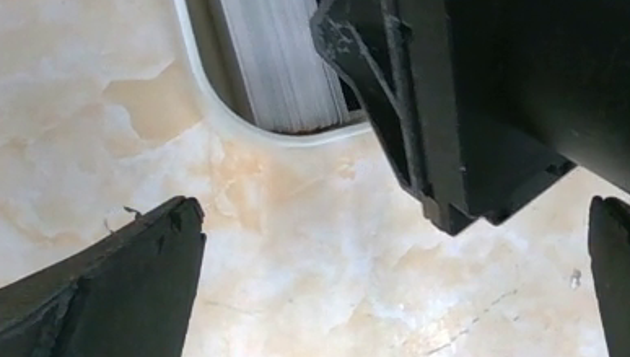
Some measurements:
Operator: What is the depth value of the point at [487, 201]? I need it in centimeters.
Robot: The point at [487, 201] sits about 14.4 centimeters away.
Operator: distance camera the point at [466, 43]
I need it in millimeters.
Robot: Close to 117 millimeters.
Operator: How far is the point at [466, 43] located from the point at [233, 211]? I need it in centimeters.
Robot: Roughly 18.4 centimeters in a straight line.
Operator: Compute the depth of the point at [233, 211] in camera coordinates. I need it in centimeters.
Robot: Estimated at 28.8 centimeters.
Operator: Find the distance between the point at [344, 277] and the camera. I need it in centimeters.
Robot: Depth: 29.7 centimeters.
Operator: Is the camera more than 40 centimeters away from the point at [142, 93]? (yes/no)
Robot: No.
